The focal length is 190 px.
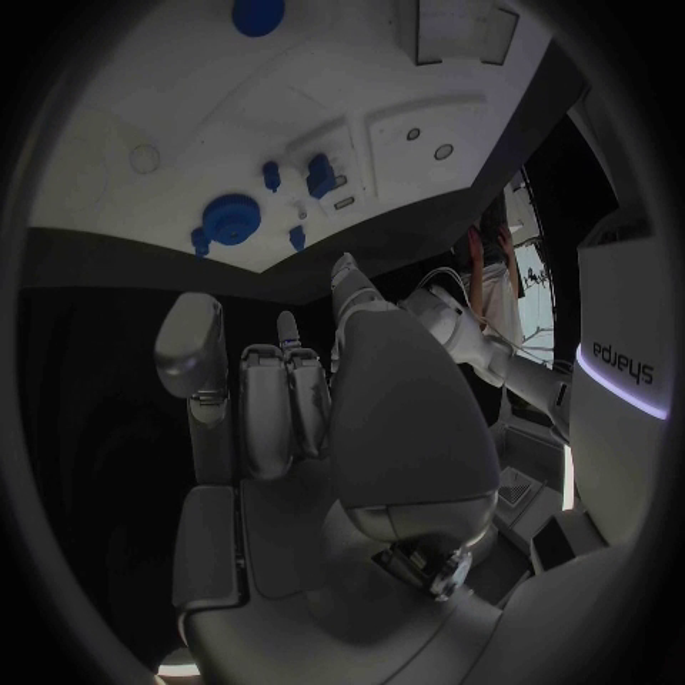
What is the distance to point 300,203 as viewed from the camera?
19.4 cm

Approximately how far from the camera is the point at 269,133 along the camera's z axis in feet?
0.336

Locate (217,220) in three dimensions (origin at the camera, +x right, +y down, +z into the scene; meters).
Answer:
(-0.113, -0.092, 0.148)

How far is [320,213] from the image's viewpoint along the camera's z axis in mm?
224

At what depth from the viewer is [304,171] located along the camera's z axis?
144 mm

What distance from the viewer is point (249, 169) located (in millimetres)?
125

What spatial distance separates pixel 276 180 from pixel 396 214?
0.217 meters

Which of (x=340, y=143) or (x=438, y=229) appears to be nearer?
(x=340, y=143)

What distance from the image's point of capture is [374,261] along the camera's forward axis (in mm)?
498

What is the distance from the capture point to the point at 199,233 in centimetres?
15.7

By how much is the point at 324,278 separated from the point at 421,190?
12.83 inches

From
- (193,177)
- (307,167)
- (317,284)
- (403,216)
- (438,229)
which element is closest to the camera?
(193,177)

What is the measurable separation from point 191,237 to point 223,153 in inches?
3.64

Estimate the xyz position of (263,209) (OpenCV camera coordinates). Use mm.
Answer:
(-80, -115, 180)

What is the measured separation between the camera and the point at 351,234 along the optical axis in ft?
1.035

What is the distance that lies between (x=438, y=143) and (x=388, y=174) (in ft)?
0.201

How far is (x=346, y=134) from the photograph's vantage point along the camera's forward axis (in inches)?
4.65

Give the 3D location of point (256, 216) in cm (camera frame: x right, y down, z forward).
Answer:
(-8.4, -10.4, 17.3)

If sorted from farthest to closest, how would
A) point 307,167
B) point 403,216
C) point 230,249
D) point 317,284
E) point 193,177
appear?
point 317,284 → point 403,216 → point 230,249 → point 307,167 → point 193,177

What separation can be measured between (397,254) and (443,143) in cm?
36.8

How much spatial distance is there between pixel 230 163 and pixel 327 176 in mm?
79

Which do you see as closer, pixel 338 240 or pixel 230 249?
pixel 230 249

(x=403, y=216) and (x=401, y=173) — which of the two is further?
(x=403, y=216)
